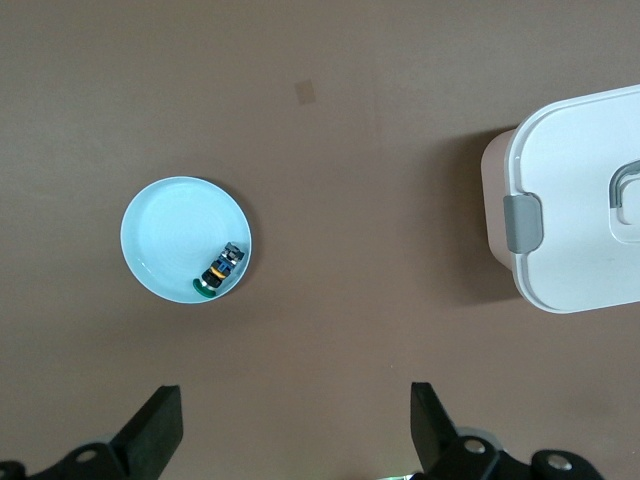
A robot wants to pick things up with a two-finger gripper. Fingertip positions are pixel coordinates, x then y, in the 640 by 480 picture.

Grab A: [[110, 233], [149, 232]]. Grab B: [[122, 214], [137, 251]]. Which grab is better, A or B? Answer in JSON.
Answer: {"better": "A", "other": "slips"}

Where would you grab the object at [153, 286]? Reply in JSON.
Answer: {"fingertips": [[203, 262], [227, 298]]}

